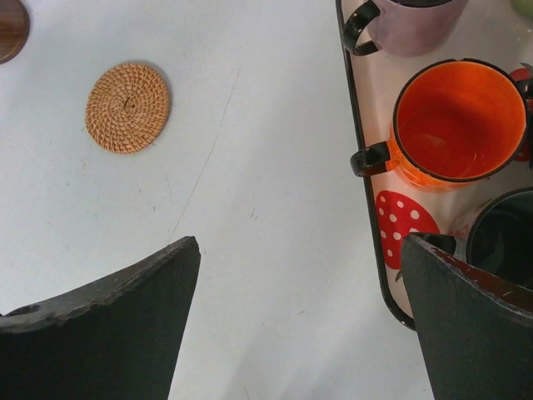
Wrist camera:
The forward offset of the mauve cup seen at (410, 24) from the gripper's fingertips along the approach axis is 20.2 cm.
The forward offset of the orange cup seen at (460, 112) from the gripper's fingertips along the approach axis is 17.1 cm.
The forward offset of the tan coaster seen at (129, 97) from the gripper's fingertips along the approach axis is 24.7 cm.
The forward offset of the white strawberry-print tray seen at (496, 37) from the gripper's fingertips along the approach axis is 24.5 cm.
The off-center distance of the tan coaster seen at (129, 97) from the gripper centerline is 18.4 cm left.
